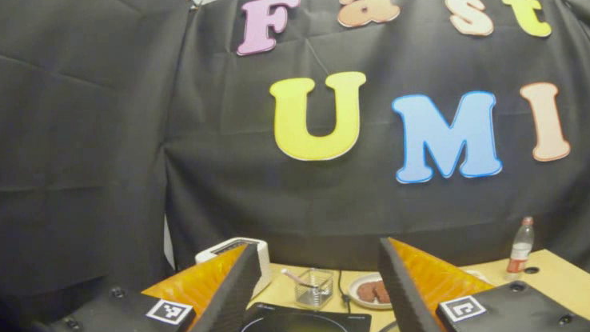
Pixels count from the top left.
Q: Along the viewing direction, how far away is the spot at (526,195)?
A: 60.5 centimeters.
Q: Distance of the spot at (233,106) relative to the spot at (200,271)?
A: 92.4 centimeters.
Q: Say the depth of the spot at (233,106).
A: 96.0 centimeters.
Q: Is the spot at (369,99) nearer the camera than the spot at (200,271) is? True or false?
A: False.
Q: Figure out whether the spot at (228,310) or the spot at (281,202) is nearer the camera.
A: The spot at (228,310).
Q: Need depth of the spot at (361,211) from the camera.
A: 79.6 centimeters.
